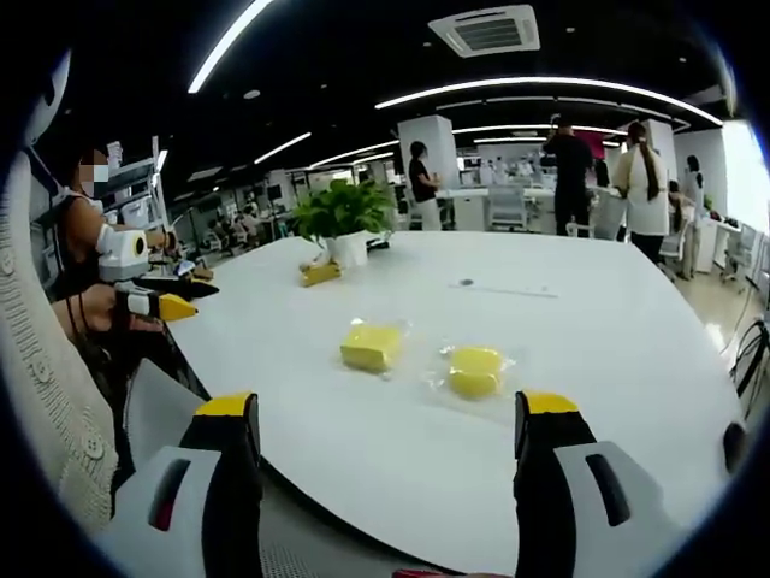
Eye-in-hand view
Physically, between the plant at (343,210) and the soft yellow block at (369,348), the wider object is the plant.
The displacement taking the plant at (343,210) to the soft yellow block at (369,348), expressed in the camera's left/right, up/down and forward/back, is 4.4 inches right, 13.5 inches down and 15.2 inches back.
